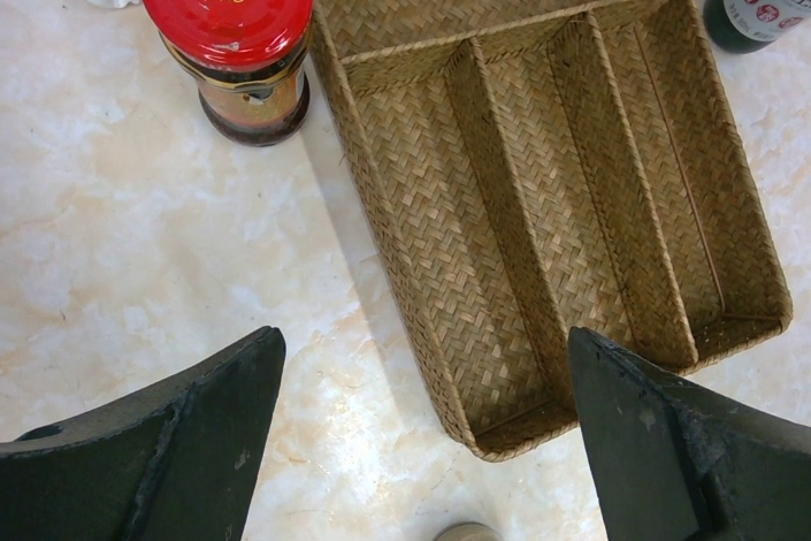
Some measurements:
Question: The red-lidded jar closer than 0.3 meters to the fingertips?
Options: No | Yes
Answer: Yes

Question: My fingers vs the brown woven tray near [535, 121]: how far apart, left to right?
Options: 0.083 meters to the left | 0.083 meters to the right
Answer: 0.083 meters to the right

